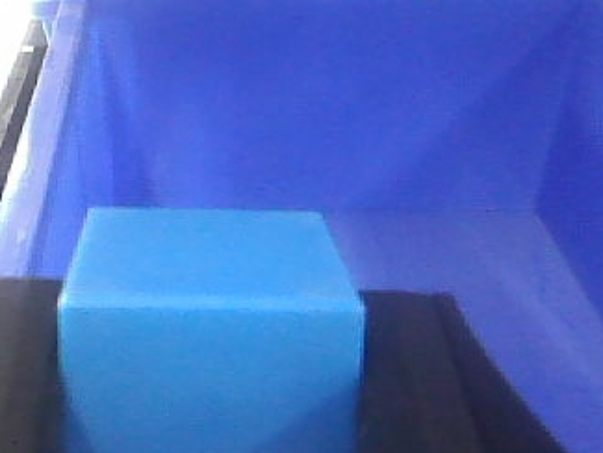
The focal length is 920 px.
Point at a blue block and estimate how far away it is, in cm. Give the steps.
Position in the image: (214, 323)
Opposite edges: (66, 386), (357, 390)
Size in the image = √((357 − 66)² + (390 − 386)²) = 291 px
Physical size ≈ 3.3 cm
Distance from the camera = focal length × physical size / size in the image = 920 × 3.3 / 291 = 10.4 cm
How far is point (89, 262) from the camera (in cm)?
11.1
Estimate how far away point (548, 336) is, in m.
0.55
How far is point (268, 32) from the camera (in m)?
0.59
